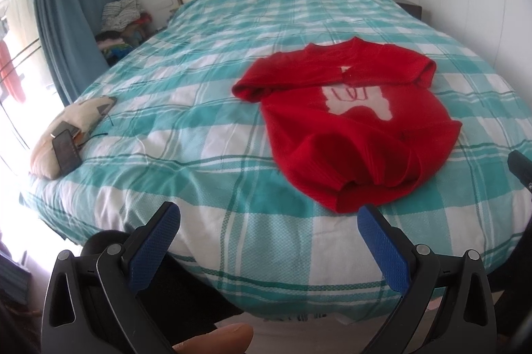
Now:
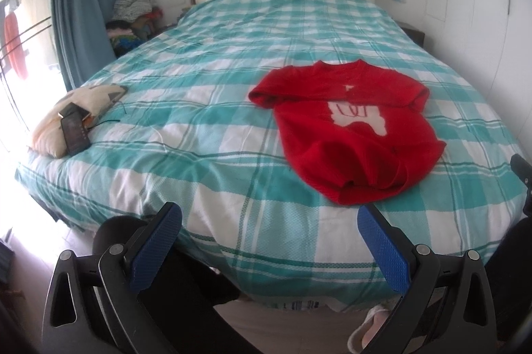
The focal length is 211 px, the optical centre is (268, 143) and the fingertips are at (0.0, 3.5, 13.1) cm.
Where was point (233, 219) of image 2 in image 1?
[214, 236]
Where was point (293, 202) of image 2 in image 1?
[281, 214]
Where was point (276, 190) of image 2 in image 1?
[261, 200]
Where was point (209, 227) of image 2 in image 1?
[188, 247]
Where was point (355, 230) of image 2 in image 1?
[358, 242]
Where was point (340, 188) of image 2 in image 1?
[338, 192]
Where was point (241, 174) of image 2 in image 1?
[222, 183]
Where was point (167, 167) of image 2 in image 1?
[146, 181]
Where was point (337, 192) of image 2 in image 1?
[334, 197]
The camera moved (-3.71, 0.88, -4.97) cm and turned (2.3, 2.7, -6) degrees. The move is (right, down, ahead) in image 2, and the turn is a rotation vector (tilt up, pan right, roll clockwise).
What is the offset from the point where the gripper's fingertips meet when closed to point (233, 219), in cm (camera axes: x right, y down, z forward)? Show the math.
Match in image 1: (214, 236)
Lens distortion: too large to triangulate
Depth ≈ 25.5 cm
Right of the camera ≈ -4.4 cm
Down from the camera ≈ 9.6 cm
Offset = (right, down, depth) − fingertips = (-4.4, 9.6, 25.5) − (0.0, 3.5, 13.1) = (-4.4, 6.1, 12.4) cm
Would the fingertips close on that exact spot? no
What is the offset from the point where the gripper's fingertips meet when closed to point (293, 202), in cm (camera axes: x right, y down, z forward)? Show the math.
Match in image 1: (281, 214)
Lens distortion: small
With the camera's turn undone = (281, 214) rotated by (-2.3, -2.7, 6) degrees = (263, 224)
Shift in x = 263 − 293 = -30 px
Pixels from centre = 263 − 268 = -5 px
Depth = (focal length × move right − pixels from centre × move ahead) / shift = (211 × (-3.71) − (-5) × (-4.97)) / (-30) = (-782.81 − 24.85) / (-30) = -807.66 / (-30) = 26.9 cm
Right of the camera ≈ 3.3 cm
Down from the camera ≈ 7.7 cm
Offset = (right, down, depth) − fingertips = (3.3, 7.7, 26.9) − (0.0, 3.5, 13.1) = (3.3, 4.2, 13.8) cm
Would the fingertips close on that exact spot? no
